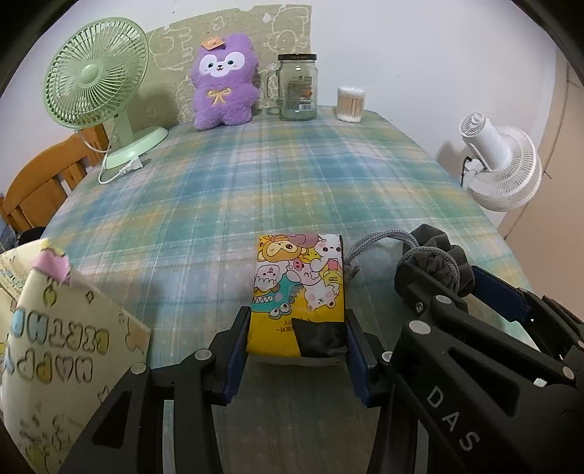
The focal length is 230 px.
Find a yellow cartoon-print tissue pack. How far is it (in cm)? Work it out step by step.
Position in the image: (299, 277)
Edge pixels: (251, 301), (344, 298)
Size in pixels = sqrt((344 - 251)**2 + (301 - 298)**2) = 93 px
True size ~ 4.6 cm
Depth = focal length * true size / size in pixels = 230 * 4.6 / 93 = 11.4 cm
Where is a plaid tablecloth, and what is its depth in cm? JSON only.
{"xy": [292, 164], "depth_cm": 25.9}
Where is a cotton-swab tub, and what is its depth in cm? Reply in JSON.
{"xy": [350, 104], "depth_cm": 35.8}
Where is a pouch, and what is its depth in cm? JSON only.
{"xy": [434, 255], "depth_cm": 10.8}
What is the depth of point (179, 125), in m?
0.431
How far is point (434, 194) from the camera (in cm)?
22.5
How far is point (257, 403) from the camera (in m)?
0.104
